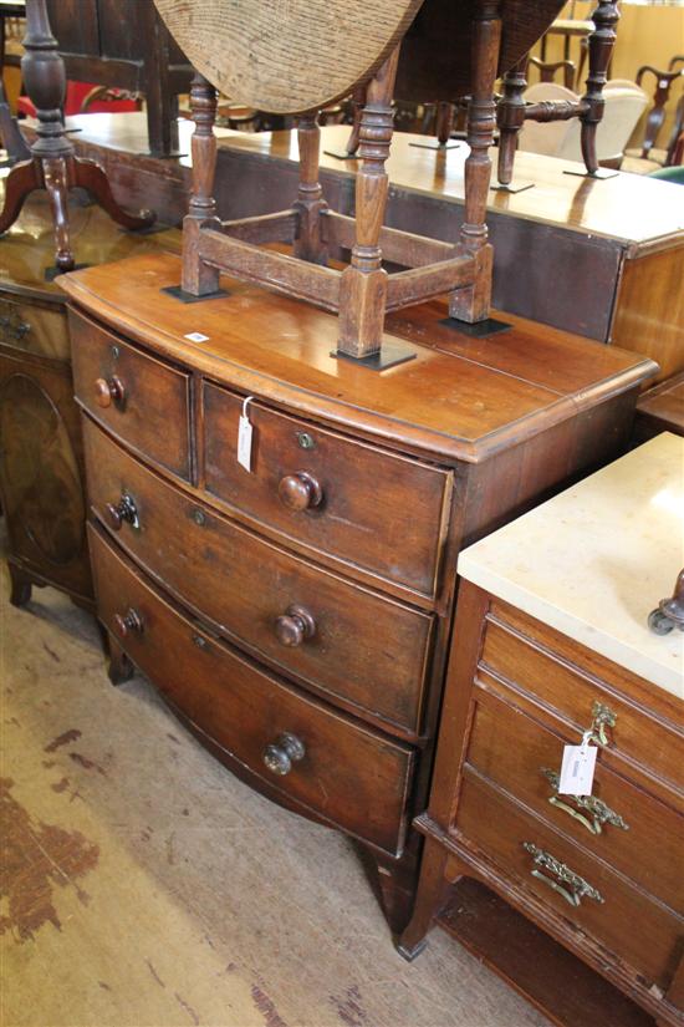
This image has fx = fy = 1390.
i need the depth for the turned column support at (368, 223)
1.71 m.
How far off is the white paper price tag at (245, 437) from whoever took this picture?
1.80 m.
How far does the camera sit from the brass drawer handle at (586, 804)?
1.62 m.
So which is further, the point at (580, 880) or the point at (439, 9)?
The point at (439, 9).
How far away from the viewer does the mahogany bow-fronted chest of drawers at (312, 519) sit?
1.78 m.
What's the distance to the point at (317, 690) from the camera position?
1.90 m.
